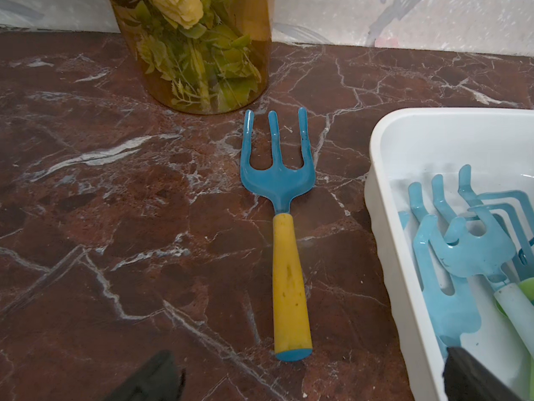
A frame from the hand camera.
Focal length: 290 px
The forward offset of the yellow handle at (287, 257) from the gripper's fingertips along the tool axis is 11.2 cm.
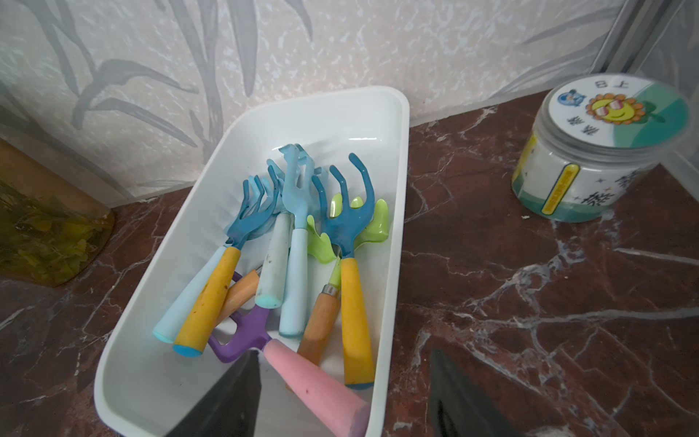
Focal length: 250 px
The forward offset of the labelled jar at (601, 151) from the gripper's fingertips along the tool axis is 11.3 cm.
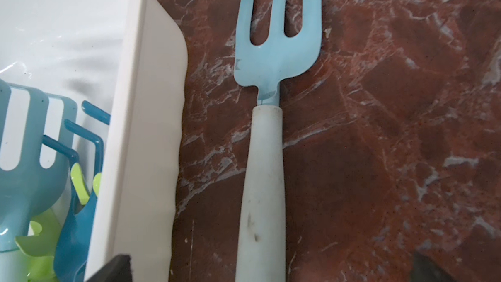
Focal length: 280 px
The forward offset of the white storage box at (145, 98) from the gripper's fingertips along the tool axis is 6.5 cm.
